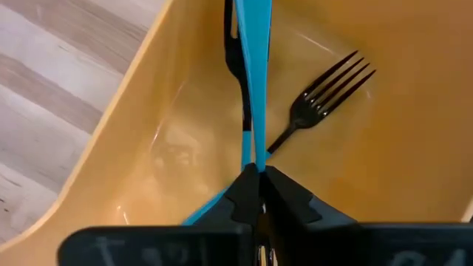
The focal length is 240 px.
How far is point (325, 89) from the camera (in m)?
0.154
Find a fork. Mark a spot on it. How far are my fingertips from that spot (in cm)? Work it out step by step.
Where the fingertips would meet: pixel (264, 174), depth ~ 10.9 cm
Fork: pixel (312, 106), depth ~ 15.6 cm
Forward = object depth - fingertip depth = 15.6 - 10.9 = 4.7 cm
Right of the fingertips ~ 3.6 cm
Down from the fingertips ~ -3.6 cm
Straight-line distance = sqrt(forward**2 + right**2 + down**2) = sqrt(4.7**2 + 3.6**2 + (-3.6)**2) = 6.9 cm
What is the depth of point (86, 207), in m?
0.124
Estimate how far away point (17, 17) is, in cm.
15.4
